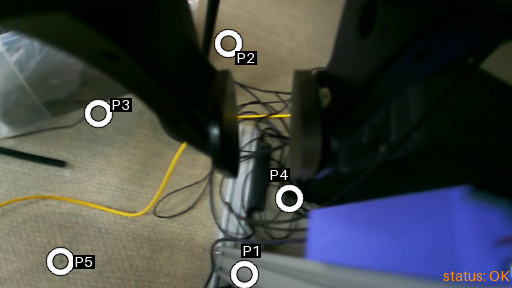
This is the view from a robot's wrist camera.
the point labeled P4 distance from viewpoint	0.74 m.
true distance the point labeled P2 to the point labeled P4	0.55 m.
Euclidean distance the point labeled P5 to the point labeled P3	0.35 m.
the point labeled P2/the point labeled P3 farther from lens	The point labeled P2.
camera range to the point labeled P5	0.55 m.
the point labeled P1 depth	0.39 m.
